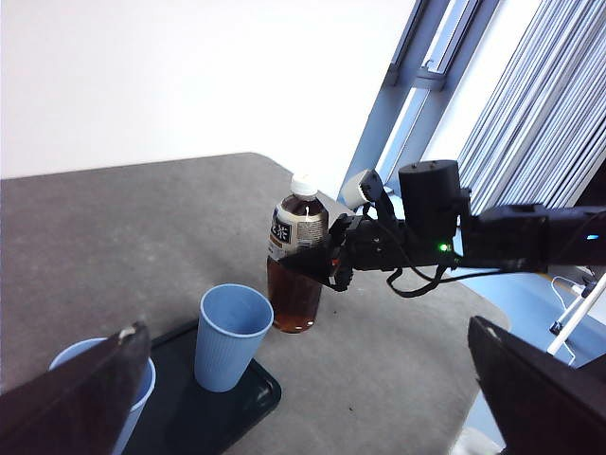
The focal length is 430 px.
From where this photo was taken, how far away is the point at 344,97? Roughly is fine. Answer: Maybe 1.46m.
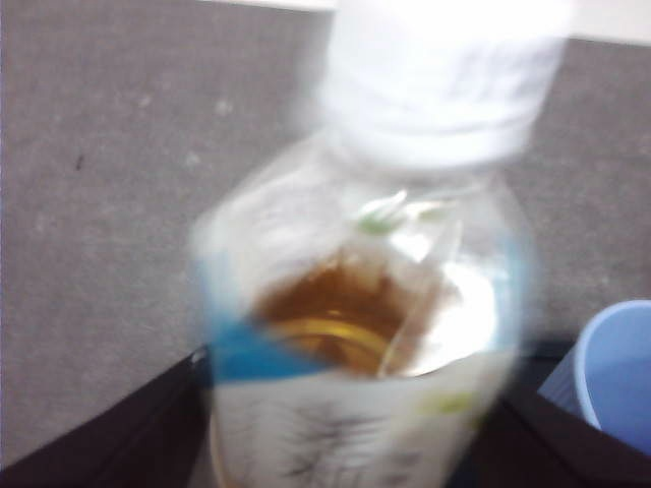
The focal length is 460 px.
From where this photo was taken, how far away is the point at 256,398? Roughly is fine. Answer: Maybe 0.10m.
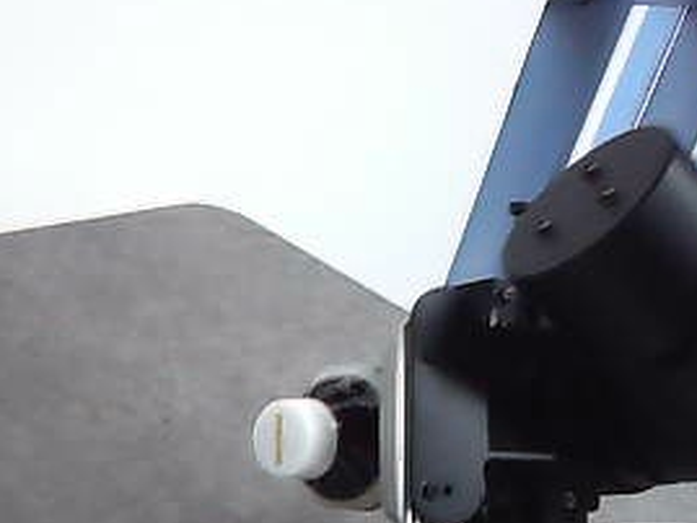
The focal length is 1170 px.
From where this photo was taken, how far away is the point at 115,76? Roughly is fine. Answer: Maybe 1.07m.
